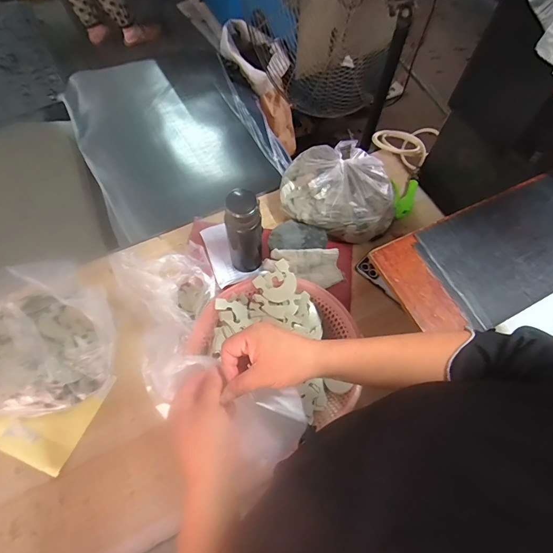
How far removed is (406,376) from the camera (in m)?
0.374

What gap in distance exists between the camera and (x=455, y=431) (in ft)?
0.900

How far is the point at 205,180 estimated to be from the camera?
1277 mm

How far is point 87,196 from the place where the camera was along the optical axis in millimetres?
1809

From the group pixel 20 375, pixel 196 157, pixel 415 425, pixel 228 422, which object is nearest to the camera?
pixel 415 425

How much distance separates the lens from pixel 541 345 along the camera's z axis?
347 millimetres

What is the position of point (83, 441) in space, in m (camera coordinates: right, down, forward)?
(-0.368, 0.315, 0.696)

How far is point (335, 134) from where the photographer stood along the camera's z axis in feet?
7.295

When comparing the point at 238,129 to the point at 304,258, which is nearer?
the point at 304,258

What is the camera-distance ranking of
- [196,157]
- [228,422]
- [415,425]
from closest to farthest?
[415,425]
[228,422]
[196,157]

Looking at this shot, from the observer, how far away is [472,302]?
1.857 ft

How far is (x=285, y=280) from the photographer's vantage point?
0.744 meters

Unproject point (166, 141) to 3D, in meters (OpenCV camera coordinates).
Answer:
(-0.400, -0.489, 1.362)

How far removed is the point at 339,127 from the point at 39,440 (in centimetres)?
209.1

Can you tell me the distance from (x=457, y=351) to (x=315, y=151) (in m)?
0.660

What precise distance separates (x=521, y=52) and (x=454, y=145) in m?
0.256

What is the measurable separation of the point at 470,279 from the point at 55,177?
1.804 meters

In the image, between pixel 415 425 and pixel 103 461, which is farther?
pixel 103 461

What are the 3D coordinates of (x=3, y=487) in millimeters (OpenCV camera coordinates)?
(-490, 381, 656)

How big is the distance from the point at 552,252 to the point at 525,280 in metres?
0.082

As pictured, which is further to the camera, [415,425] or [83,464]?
[83,464]

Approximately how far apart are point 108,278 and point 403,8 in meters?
1.023

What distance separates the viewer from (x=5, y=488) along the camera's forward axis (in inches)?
25.82
